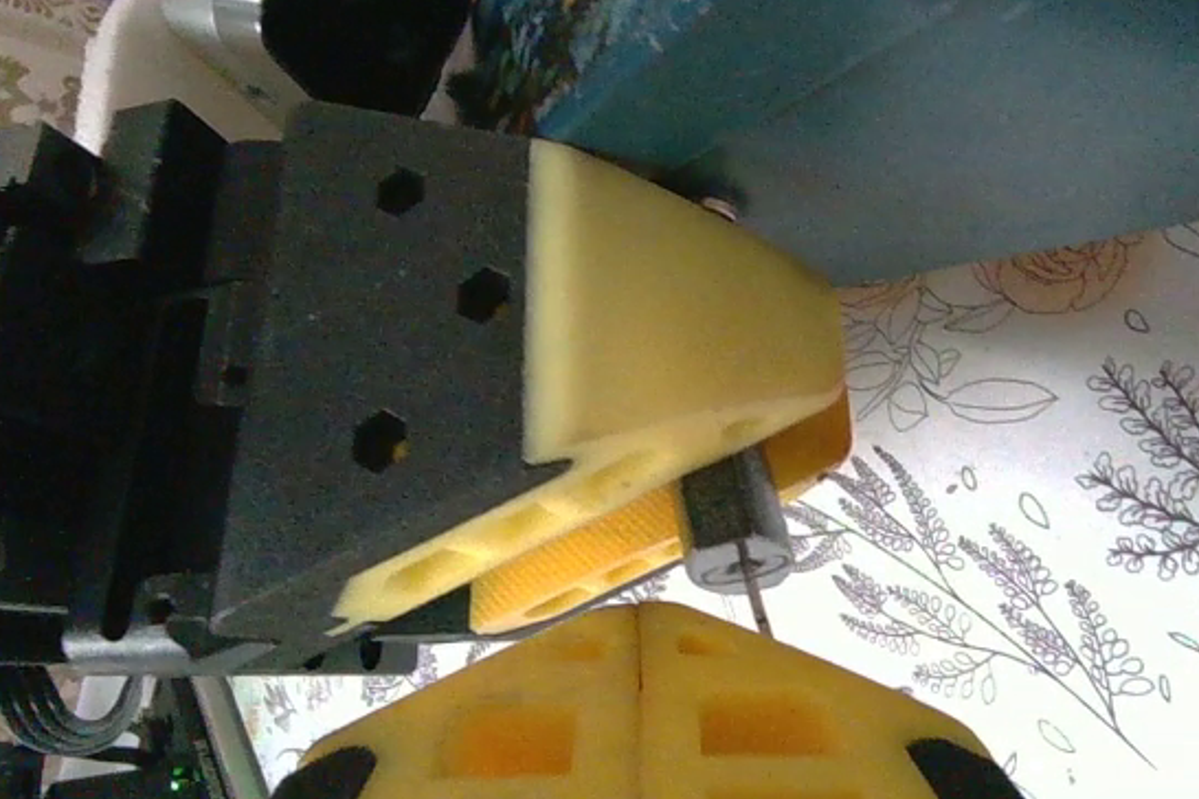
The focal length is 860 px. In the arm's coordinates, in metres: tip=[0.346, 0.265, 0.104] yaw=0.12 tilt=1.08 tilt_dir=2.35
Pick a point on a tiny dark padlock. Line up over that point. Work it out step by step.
Tiny dark padlock: at (736, 516)
Spot straight below the gripper: (1019, 628)
Error right in the image ≈ 0.009 m, ignoring height (the point only appears left of the landing spot because of the viewpoint)
Error up in the image ≈ 0.013 m
Image right, in the arm's axes = (cos(yaw), sin(yaw)) = (cos(0.12), sin(0.12)) = (0.993, 0.120)
Image up, in the arm's axes = (-sin(yaw), cos(yaw)) = (-0.120, 0.993)
Move = error right × image right + error up × image up = 0.009 × (0.993, 0.120) + 0.013 × (-0.120, 0.993) = (0.007, 0.014) m
Target = tip + move = (0.346, 0.265) + (0.007, 0.014) = (0.353, 0.279) m
Distance to move = √(0.007² + 0.014²) = 0.016 m
Already lined up (within 0.02 m)? 0.016 < 0.02, so yes
